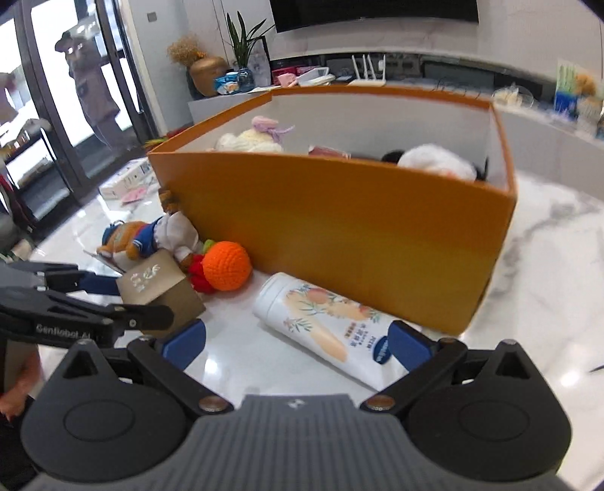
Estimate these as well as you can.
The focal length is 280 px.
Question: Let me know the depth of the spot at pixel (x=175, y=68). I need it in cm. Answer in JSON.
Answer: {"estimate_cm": 184.7}

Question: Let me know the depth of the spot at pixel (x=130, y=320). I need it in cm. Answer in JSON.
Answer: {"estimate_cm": 16.2}

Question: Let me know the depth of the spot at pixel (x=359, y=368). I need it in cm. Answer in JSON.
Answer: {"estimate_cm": 16.6}

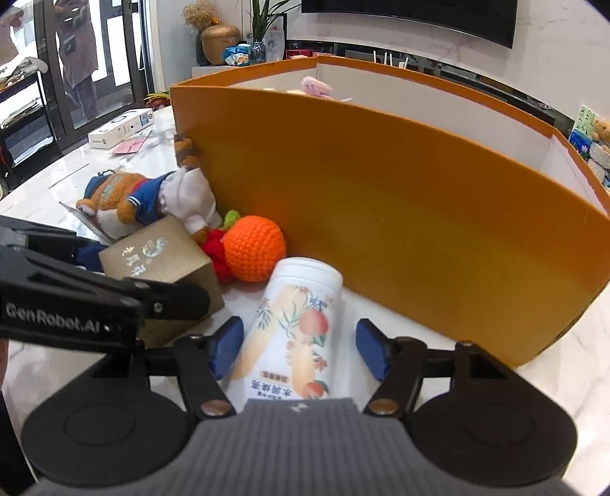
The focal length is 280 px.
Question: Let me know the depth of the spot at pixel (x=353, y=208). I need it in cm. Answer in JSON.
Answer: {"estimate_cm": 14.4}

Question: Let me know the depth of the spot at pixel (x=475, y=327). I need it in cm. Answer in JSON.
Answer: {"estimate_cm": 14.1}

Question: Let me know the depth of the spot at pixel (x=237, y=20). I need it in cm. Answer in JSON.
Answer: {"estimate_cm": 152.5}

